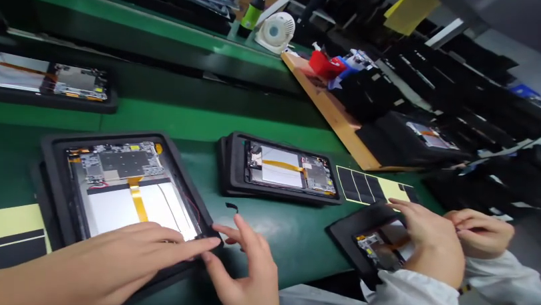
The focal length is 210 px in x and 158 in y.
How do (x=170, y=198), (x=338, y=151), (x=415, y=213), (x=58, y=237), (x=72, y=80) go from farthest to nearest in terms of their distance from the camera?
(x=338, y=151), (x=415, y=213), (x=72, y=80), (x=170, y=198), (x=58, y=237)

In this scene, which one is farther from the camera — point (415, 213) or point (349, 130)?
point (349, 130)

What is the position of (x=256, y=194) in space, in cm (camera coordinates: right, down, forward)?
(-2.3, 9.5, 34.7)

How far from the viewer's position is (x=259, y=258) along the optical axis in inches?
7.72

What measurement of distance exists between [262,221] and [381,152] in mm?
424

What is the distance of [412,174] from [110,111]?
0.940 m

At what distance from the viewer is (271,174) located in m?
0.379

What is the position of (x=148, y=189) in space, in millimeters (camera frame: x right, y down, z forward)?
(-156, 63, 238)

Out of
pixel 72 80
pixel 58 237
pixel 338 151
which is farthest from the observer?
pixel 338 151

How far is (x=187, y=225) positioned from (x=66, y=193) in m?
0.146

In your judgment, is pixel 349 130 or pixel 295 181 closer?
pixel 295 181

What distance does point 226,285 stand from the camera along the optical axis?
0.186 metres

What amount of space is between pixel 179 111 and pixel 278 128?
0.877ft

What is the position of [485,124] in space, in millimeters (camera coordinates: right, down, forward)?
(595, -92, 742)

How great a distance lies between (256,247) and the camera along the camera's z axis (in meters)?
0.199

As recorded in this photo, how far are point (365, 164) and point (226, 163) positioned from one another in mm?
447

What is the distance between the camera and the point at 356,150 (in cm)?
67.7

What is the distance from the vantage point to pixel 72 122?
280mm

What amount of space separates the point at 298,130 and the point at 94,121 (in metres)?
0.489

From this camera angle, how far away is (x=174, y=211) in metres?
0.238

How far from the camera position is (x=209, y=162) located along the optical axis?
1.250ft

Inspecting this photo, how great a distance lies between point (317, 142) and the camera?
63.5 centimetres
